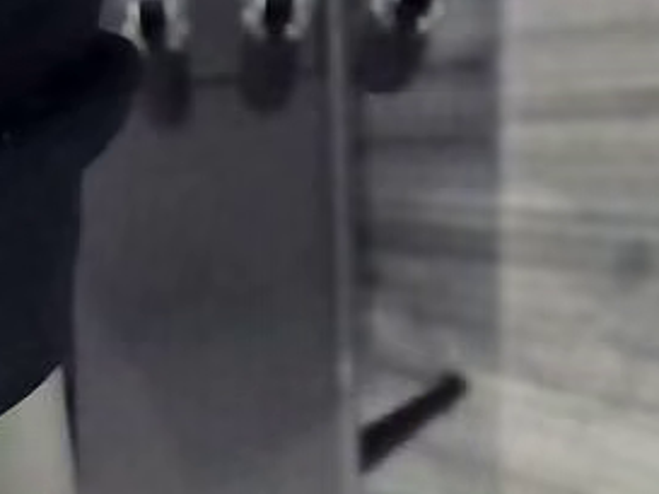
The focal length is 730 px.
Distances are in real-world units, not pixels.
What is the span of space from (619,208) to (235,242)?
0.367 meters

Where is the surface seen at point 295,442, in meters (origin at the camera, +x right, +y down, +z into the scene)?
(-0.026, 0.137, 0.528)

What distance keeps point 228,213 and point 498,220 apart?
0.363 m

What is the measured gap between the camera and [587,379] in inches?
28.28

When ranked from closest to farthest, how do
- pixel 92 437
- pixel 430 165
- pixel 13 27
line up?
pixel 13 27
pixel 92 437
pixel 430 165

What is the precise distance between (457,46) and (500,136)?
9.4cm

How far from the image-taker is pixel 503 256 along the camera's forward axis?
0.736 meters

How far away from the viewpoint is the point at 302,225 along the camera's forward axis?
1.656 feet

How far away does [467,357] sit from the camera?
791 millimetres

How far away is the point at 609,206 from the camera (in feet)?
2.179

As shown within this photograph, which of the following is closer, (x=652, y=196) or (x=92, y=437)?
(x=92, y=437)

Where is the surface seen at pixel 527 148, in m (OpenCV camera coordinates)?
(0.175, -0.090, 0.692)

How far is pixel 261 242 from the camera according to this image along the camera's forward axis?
46.9 centimetres

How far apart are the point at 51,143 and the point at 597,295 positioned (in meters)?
0.681

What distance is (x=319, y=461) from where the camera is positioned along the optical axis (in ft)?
1.821

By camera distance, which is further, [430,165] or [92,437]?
[430,165]

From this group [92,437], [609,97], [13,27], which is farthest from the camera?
[609,97]

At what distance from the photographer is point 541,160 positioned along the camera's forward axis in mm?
687

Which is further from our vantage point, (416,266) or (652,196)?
(416,266)

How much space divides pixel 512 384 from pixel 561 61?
31.5 cm

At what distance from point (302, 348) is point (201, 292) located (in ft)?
0.375

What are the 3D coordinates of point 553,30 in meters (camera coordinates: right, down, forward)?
(0.190, -0.187, 0.651)

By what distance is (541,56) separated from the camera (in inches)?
26.07
